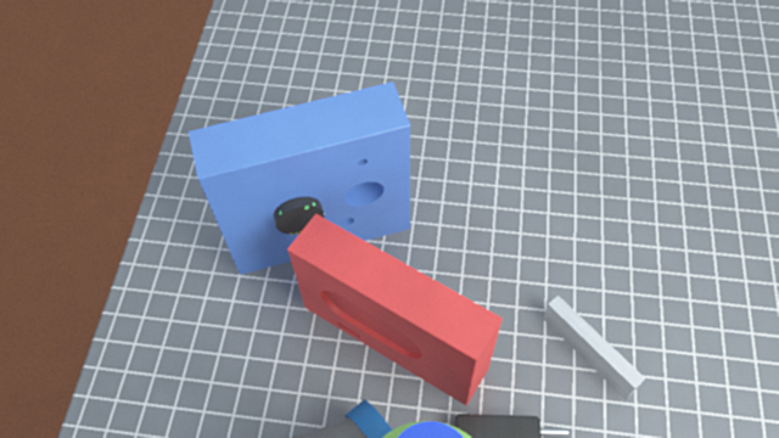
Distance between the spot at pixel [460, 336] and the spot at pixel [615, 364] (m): 0.11
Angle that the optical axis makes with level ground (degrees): 59
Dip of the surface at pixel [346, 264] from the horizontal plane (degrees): 0
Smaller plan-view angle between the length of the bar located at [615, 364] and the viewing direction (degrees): 37
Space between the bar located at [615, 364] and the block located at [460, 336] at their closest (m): 0.05
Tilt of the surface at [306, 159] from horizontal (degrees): 90
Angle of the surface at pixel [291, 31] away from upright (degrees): 90
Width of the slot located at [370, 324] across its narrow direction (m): 0.03
